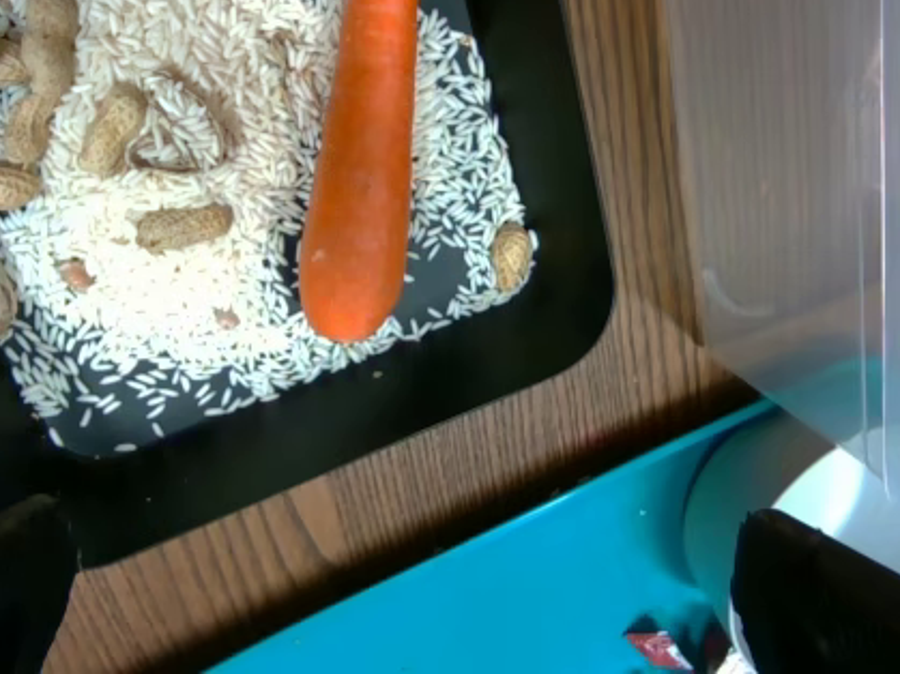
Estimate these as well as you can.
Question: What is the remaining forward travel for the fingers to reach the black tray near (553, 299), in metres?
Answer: Still 0.136 metres.

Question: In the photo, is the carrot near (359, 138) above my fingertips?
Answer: Yes.

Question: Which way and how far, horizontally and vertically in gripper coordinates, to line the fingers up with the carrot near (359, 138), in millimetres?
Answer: Go 12 millimetres to the left and 26 millimetres up.

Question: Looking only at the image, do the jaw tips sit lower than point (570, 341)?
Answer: Yes.

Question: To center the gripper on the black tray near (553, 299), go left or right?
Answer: Looks like right.

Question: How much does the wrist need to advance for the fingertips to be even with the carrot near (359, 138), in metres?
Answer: About 0.116 metres.

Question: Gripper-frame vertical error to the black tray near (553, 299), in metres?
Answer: Go 0.033 metres down.

